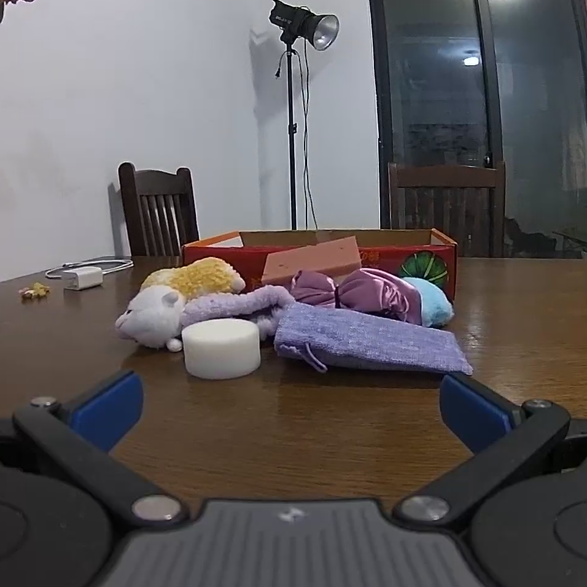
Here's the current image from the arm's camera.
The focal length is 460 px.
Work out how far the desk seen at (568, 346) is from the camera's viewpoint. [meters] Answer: 0.346 meters
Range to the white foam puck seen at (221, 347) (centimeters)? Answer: 32.8 centimeters
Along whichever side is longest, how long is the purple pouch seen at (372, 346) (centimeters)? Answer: 13.8 centimeters
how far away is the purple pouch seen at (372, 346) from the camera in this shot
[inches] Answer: 12.3 inches
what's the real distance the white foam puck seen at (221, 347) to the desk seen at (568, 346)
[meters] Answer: 0.295 meters
